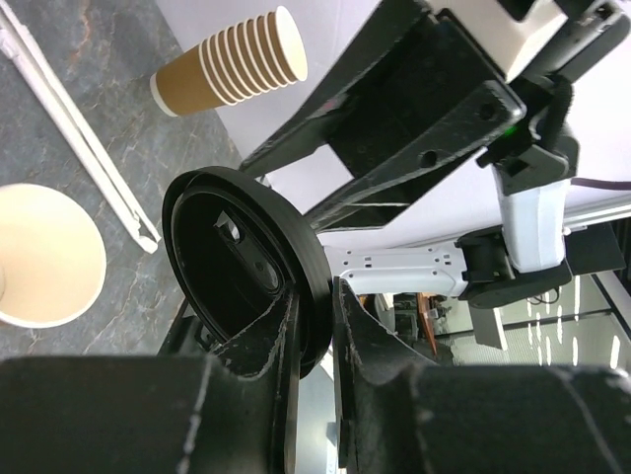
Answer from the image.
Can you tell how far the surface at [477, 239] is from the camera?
511 mm or so.
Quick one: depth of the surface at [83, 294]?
It's 252 mm away.
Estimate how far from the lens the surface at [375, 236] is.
About 871 mm.
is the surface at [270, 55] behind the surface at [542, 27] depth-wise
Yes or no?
Yes.
